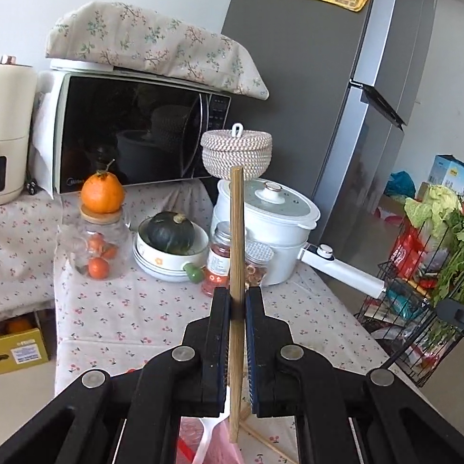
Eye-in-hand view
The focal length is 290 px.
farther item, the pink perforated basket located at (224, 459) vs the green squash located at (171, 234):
the green squash
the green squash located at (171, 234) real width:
4.0 inches
